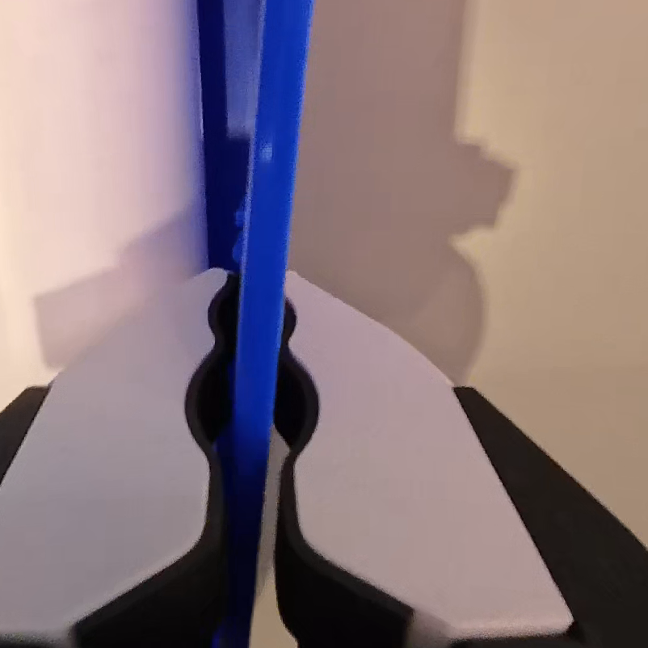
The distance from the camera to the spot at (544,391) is 0.196 m.
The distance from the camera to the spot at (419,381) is 0.100 m.
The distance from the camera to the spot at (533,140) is 0.168 m.
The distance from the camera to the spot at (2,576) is 0.066 m.
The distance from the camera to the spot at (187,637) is 0.073 m.
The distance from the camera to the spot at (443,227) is 0.178 m.
